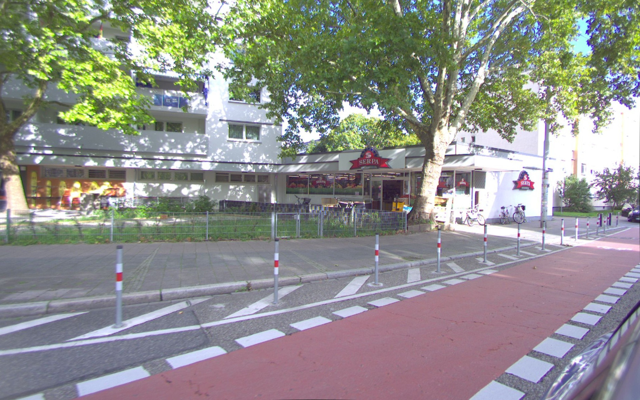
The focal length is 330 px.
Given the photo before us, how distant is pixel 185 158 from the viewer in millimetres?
23367

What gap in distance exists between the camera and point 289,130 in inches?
701

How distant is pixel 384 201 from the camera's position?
78.5 feet

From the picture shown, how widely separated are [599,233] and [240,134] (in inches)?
882

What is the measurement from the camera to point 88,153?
70.8ft

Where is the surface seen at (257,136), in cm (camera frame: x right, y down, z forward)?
(-451, -447, 2559)

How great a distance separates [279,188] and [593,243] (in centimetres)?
1860

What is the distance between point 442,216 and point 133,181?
19.7 m

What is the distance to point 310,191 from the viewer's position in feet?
79.3

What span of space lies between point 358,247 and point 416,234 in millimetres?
4193

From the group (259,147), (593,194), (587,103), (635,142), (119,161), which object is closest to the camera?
(587,103)

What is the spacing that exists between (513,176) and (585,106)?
5193 mm

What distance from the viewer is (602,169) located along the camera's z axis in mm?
44417

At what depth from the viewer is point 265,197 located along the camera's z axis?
2435cm

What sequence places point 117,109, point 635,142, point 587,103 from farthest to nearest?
point 635,142
point 587,103
point 117,109

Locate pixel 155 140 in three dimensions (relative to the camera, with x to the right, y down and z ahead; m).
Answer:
(-10.87, -3.66, 22.41)

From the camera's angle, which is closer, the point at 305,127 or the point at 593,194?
the point at 305,127

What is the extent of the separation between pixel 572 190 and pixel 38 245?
43.8 metres

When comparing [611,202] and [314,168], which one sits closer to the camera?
[314,168]

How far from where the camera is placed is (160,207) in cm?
1661

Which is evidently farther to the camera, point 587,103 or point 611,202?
point 611,202

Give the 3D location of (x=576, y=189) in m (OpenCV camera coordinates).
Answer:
(27.48, -0.73, 34.91)

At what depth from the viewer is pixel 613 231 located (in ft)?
56.6
